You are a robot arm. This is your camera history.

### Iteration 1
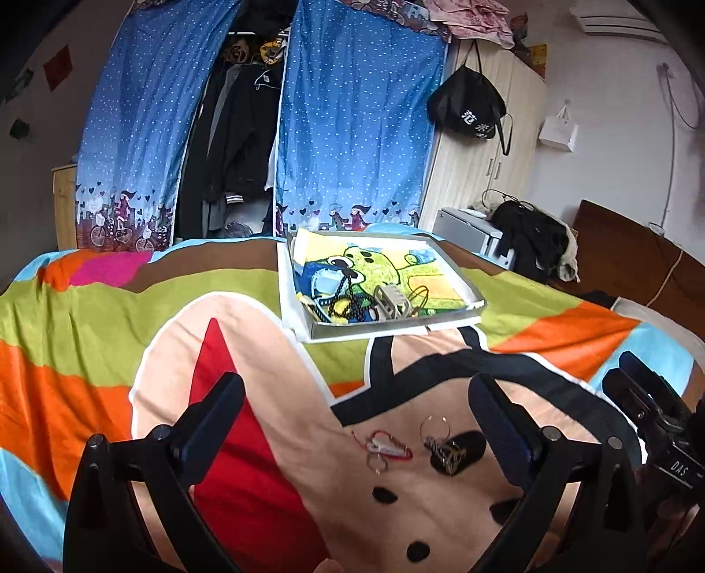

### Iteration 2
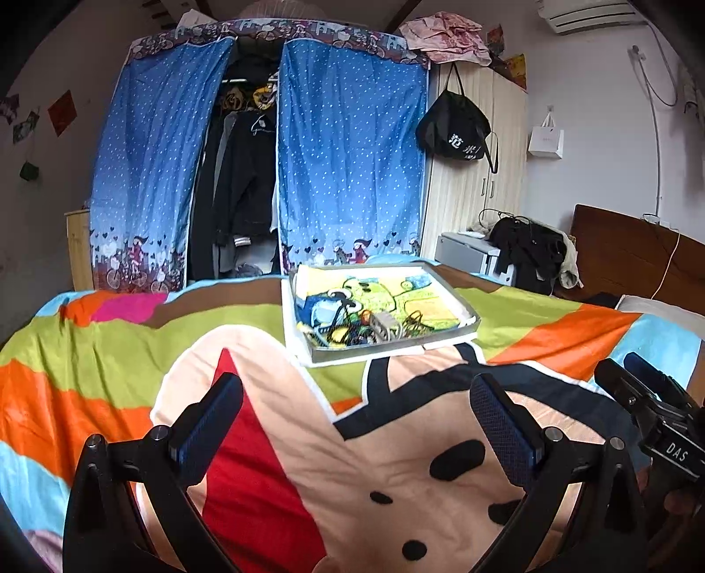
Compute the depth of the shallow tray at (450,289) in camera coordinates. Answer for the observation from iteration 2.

Approximately 23.6 inches.

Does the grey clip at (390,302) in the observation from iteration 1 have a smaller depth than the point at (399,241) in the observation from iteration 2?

Yes.

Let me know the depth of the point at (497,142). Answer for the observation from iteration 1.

Approximately 43.2 inches.

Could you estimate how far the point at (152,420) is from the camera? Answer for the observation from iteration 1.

Approximately 8.8 inches.

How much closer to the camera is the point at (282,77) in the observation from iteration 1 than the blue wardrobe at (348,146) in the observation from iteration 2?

10.8 inches.

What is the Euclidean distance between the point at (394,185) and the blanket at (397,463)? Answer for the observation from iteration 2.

Approximately 41.4 inches.

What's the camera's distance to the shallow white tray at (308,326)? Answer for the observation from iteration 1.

Approximately 14.8 inches.

